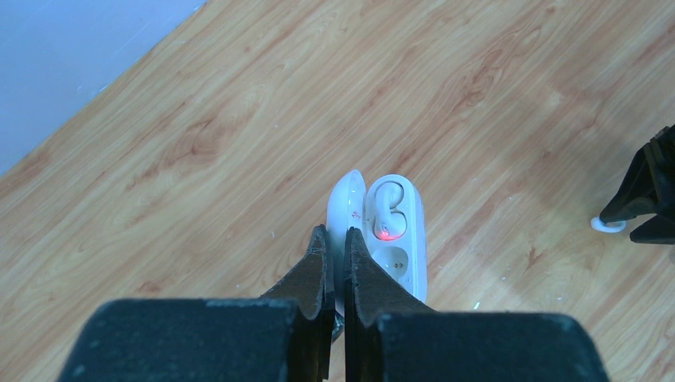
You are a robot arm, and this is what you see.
What distance is there between the spot at pixel <399, 220> and the spot at pixel <544, 124> (centimeters)? Round it. ~31 centimetres
In this picture, how far from the camera is the spot at pixel <135, 153> (centimeters)? Round it. About 41 centimetres from the camera.
The spot at pixel <544, 124> — depth (centimeters)? Round it. The camera is 37 centimetres from the spot at pixel <544, 124>.
Distance, the spot at pixel <135, 153> to the spot at pixel <303, 139> (centimeters)? Round it. approx 20 centimetres
